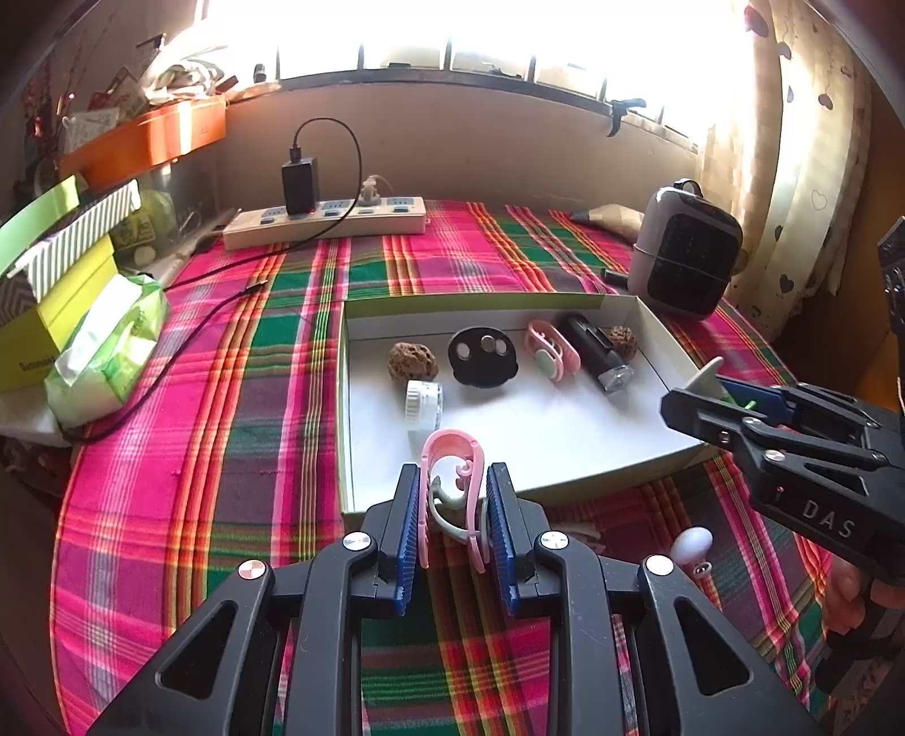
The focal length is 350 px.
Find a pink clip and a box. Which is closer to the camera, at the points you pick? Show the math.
Pink clip: pixel (542, 336), depth ≈ 24.2 cm
Box: pixel (570, 443), depth ≈ 20.1 cm
Compare the depths: 20.1 < 24.2
Closer to the camera: box
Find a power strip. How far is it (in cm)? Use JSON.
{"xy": [397, 215], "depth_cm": 36.7}
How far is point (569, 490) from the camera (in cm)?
15.2
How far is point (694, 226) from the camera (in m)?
0.25
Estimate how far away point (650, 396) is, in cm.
23.5
